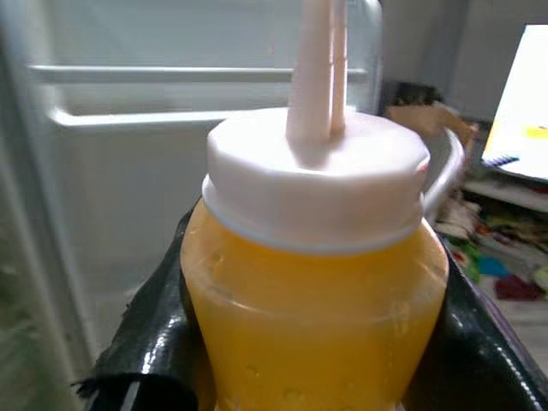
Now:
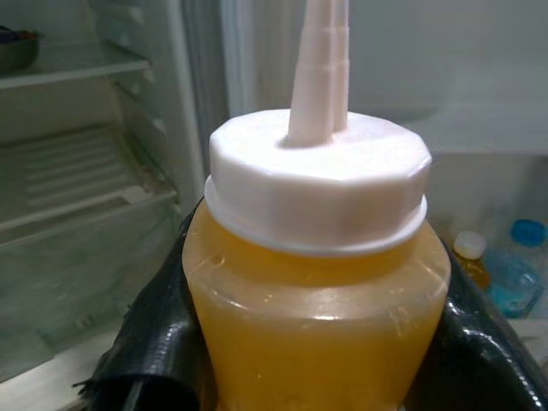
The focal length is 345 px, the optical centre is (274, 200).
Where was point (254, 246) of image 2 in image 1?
moved
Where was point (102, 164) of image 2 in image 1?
out of view
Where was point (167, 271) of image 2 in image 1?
on the gripper
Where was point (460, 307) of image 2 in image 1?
on the gripper
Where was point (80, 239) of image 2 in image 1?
out of view
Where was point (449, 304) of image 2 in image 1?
on the gripper
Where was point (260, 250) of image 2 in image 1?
moved
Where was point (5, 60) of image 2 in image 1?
out of view
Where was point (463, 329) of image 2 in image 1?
on the gripper
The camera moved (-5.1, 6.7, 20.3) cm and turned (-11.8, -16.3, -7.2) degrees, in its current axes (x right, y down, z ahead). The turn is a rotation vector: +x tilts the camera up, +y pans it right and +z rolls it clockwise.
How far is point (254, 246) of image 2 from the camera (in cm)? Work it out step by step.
Match in image 1: it moved, so can't triangulate
Estimated depth: about 5.6 cm
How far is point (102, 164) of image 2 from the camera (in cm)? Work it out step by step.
Match in image 1: out of view, so can't triangulate
Estimated depth: about 48.8 cm
